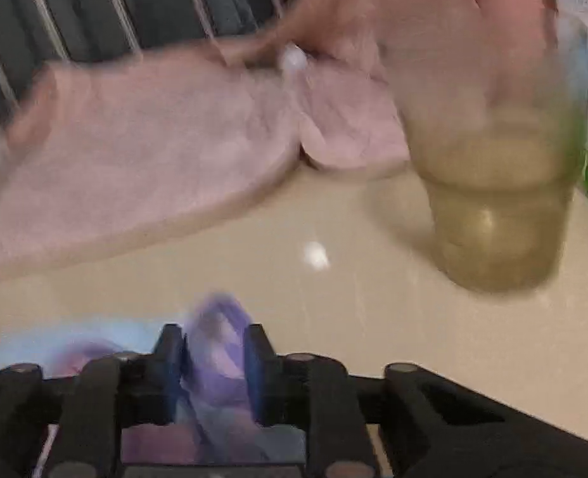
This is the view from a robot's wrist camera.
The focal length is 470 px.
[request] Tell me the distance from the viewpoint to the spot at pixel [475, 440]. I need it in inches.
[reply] 2.6 in, roughly.
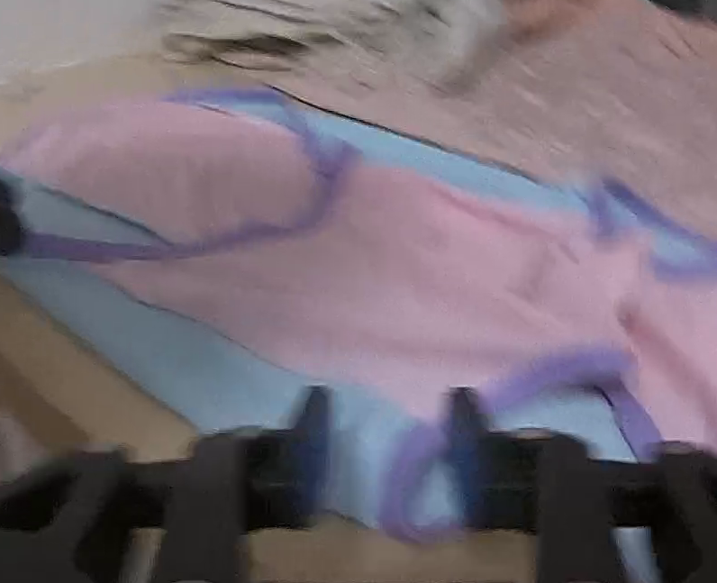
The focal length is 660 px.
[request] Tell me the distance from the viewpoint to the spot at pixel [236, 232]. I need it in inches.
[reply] 12.9 in, roughly.
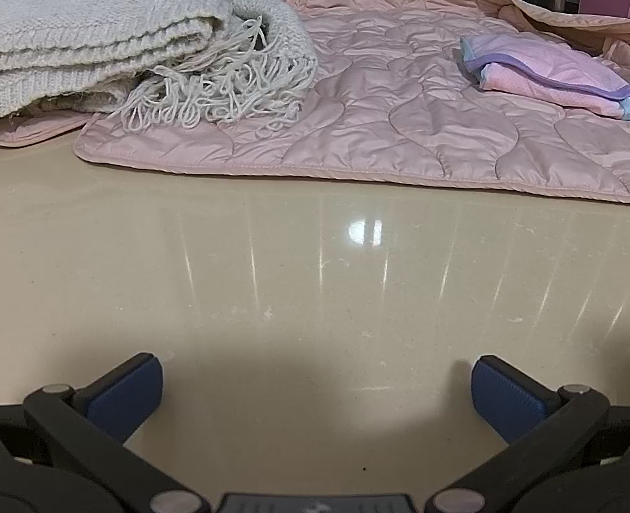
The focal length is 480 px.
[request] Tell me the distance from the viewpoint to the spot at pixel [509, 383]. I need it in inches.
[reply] 4.6 in, roughly.
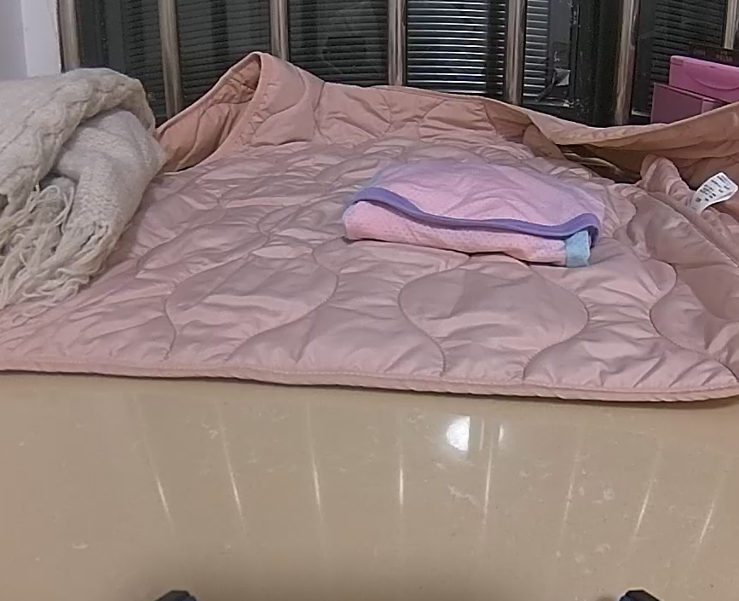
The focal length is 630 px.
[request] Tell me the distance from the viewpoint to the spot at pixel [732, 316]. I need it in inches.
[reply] 10.2 in, roughly.
